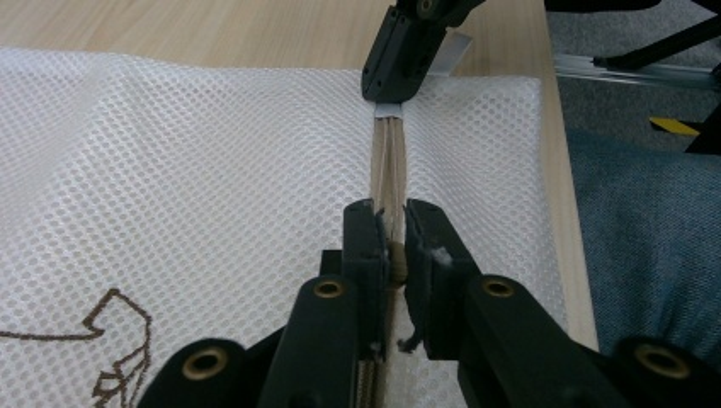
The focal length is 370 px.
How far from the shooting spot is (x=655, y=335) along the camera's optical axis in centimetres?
19.3

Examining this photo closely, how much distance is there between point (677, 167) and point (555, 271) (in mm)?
127

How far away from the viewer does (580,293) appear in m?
0.138

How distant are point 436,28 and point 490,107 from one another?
0.145 feet

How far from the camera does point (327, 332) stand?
0.197ft

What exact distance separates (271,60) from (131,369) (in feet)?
0.533

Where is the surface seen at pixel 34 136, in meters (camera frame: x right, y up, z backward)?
(-0.155, 0.032, -0.174)

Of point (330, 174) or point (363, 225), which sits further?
point (330, 174)

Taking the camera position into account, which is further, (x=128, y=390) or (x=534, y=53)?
(x=534, y=53)

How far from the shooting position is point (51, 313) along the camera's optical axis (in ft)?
0.437

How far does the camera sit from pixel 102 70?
19.2cm

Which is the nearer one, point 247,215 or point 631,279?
point 247,215

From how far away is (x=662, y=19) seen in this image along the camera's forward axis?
142.2 centimetres

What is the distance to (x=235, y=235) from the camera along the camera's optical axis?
0.150m

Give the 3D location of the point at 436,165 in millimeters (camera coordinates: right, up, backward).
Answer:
(32, 16, -158)

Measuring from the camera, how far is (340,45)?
0.703 feet

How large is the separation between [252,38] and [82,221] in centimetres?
13.4
